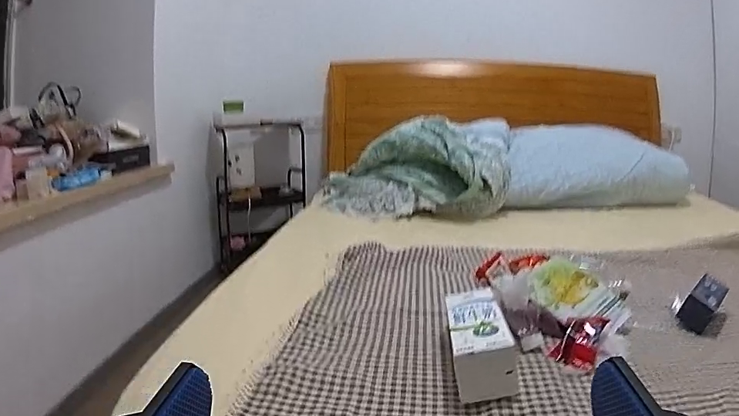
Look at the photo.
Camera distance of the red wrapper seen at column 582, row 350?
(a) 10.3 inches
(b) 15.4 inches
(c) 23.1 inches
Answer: (c) 23.1 inches
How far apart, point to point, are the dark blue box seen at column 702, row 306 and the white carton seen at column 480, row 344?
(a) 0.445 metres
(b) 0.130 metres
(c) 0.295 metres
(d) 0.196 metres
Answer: (a) 0.445 metres
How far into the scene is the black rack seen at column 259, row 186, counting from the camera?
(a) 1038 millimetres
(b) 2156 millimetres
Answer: (b) 2156 millimetres
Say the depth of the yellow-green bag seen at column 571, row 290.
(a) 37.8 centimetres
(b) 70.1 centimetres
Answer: (b) 70.1 centimetres
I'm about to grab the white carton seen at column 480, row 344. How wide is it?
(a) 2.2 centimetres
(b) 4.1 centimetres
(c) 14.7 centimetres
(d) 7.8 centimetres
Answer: (d) 7.8 centimetres
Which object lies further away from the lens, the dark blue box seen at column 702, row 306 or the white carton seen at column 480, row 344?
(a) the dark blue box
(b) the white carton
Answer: (a) the dark blue box
